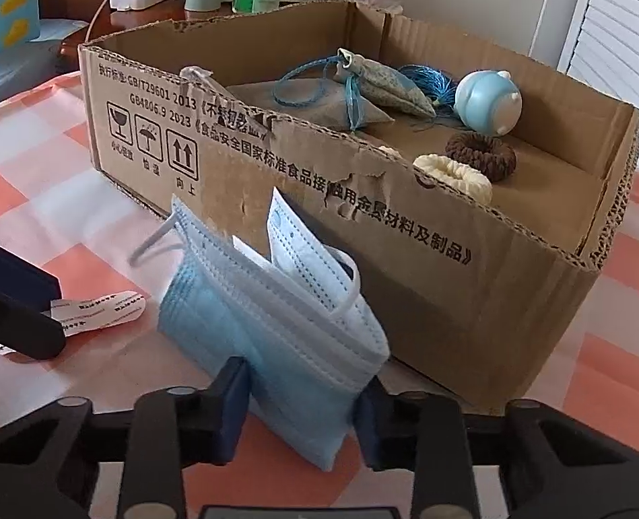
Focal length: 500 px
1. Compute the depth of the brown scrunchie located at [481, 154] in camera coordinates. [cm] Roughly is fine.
28
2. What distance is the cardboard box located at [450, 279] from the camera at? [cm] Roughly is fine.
15
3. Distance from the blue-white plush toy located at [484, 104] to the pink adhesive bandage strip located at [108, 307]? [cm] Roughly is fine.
26
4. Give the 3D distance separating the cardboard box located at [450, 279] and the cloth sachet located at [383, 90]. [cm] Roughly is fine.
21
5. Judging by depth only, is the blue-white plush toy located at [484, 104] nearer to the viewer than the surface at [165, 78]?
No
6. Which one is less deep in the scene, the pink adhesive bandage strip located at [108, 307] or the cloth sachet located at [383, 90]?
pink adhesive bandage strip
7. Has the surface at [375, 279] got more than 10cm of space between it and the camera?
Yes
